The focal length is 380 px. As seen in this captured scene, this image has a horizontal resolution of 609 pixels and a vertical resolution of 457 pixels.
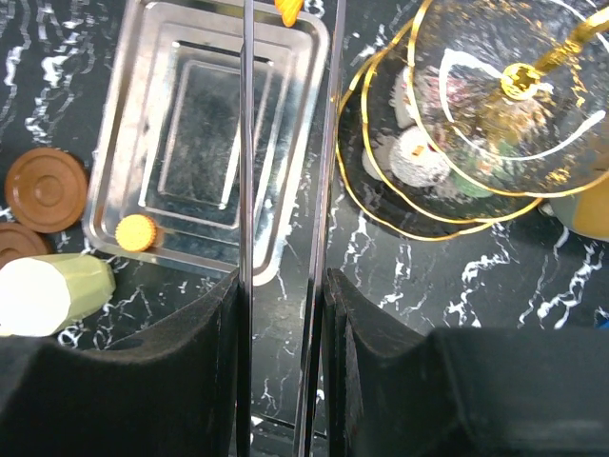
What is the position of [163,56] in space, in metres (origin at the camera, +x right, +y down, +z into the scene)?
(-0.183, -0.225, 0.477)

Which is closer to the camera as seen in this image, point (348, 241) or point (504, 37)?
point (504, 37)

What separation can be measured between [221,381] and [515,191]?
21.8 cm

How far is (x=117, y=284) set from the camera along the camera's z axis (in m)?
0.491

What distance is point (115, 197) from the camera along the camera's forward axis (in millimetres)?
486

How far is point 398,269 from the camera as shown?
0.479 metres

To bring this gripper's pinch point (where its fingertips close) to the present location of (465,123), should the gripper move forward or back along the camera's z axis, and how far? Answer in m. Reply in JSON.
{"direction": "forward", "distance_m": 0.095}

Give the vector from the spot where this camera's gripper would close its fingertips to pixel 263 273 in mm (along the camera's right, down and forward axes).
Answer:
(-45, 36, 326)

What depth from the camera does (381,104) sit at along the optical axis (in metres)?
0.340

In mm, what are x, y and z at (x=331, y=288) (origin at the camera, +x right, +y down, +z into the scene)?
(9, 18, 121)

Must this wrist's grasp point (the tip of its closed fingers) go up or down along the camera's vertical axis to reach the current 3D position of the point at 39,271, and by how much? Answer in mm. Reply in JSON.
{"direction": "down", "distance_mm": 24}

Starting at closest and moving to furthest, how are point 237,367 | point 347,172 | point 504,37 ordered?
point 237,367
point 504,37
point 347,172

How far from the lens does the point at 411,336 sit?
0.077 metres

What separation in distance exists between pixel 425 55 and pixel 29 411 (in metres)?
0.264

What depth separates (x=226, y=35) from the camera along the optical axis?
0.474 meters

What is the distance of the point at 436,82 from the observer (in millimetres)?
241

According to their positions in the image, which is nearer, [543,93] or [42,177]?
[543,93]

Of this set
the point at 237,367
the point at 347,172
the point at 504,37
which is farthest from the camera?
the point at 347,172

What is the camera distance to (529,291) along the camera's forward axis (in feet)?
1.559

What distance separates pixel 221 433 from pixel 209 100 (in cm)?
45.0

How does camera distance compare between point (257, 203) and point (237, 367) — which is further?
point (257, 203)

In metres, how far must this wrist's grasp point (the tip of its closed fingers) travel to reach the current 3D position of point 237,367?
0.041

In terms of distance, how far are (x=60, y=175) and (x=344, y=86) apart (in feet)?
1.255

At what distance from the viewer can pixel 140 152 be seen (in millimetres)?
483

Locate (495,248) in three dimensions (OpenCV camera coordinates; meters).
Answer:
(0.242, 0.022, 0.475)

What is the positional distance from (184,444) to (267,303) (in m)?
0.417

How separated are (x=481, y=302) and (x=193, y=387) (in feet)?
1.568
